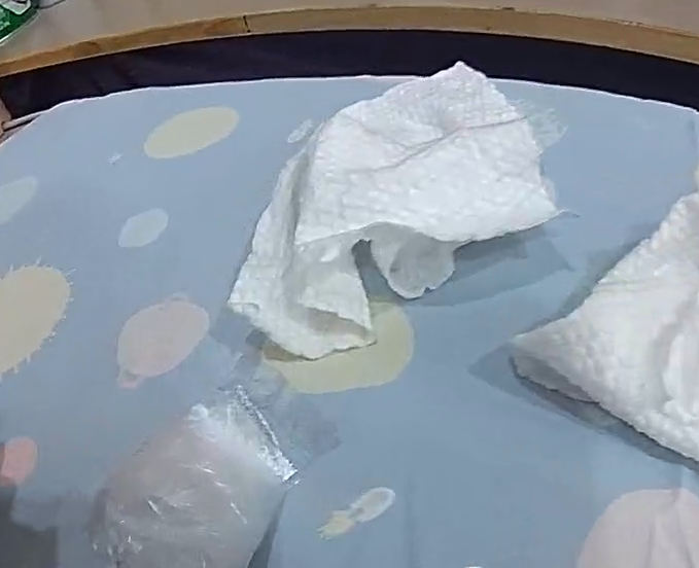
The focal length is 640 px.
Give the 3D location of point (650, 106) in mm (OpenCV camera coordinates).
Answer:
(138, -88, 266)

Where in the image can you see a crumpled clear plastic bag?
(178, 561)

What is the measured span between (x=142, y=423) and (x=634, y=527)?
0.14m

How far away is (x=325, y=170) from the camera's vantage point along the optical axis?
199mm

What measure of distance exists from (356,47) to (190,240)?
0.585 ft

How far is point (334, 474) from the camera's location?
0.16m

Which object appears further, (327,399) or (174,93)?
(174,93)

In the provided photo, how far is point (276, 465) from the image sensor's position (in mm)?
162

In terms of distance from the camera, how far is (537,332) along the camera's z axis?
6.06 inches

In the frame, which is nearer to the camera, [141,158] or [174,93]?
[141,158]

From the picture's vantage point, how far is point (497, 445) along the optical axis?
15.8cm

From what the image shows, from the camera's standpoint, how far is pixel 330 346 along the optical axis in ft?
0.62

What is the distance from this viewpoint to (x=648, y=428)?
0.469 feet

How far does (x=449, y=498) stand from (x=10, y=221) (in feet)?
0.88

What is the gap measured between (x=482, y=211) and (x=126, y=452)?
0.13 metres

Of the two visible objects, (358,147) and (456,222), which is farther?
(358,147)

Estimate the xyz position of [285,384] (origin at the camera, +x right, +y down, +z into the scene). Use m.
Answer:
(-0.019, 0.030, 0.186)

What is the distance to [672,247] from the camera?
0.16 metres
